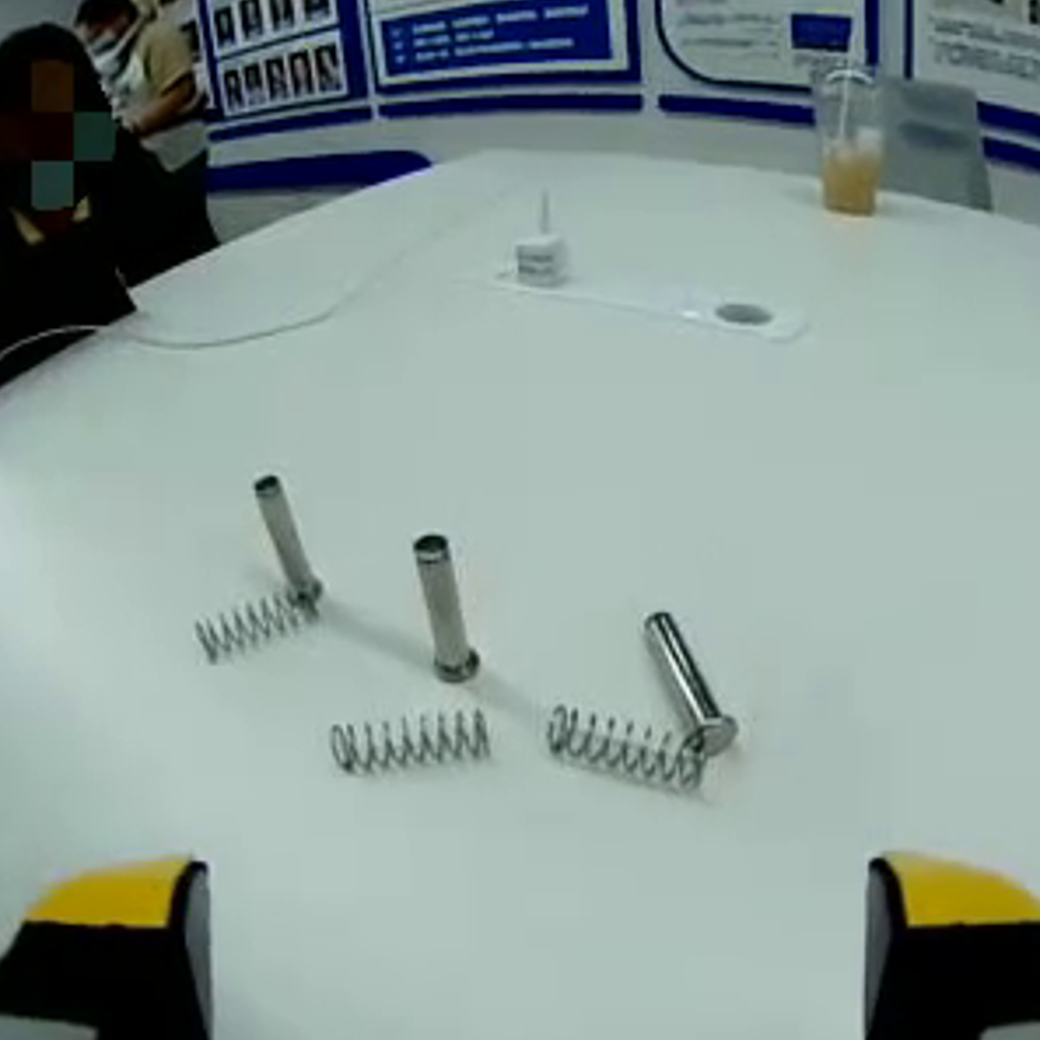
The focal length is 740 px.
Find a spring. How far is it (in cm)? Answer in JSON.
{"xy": [432, 740], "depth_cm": 23.8}
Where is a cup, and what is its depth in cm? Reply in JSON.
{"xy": [852, 103], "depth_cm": 68.2}
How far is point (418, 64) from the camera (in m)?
2.438
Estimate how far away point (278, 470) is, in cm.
39.0
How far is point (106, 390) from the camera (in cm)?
51.7
